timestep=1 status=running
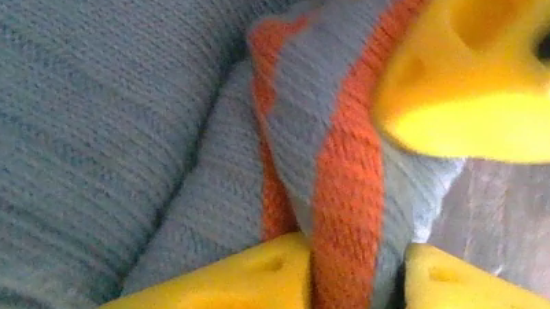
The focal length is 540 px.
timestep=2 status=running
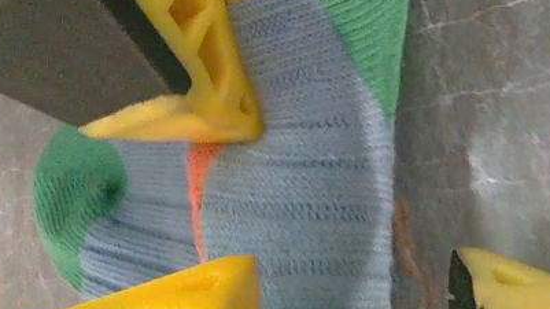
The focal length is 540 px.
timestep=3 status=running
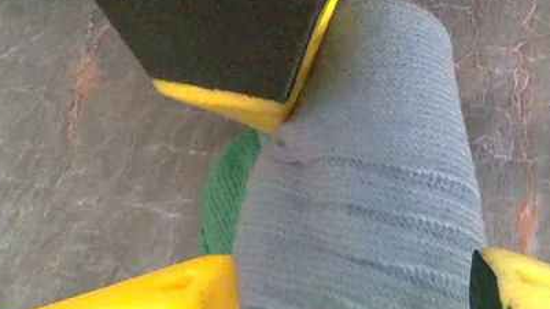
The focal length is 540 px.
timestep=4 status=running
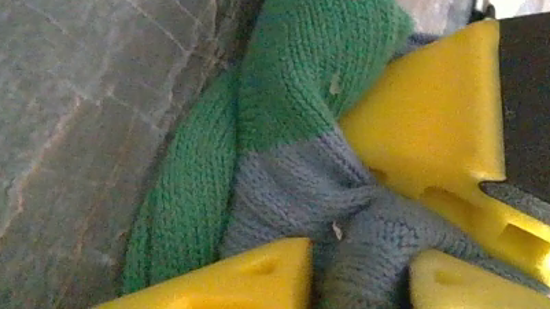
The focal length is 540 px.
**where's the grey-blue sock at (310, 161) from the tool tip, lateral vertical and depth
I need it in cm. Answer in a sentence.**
The gripper-frame move from the fingertips to the grey-blue sock at (310, 161) is 0.7 centimeters left, 1.9 centimeters up and 0.9 centimeters forward.

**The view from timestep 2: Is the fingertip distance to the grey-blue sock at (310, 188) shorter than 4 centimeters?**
yes

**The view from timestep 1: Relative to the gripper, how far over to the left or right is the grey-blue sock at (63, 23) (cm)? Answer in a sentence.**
The TCP must translate sideways to align with the grey-blue sock at (63, 23), by 4.7 centimeters left.

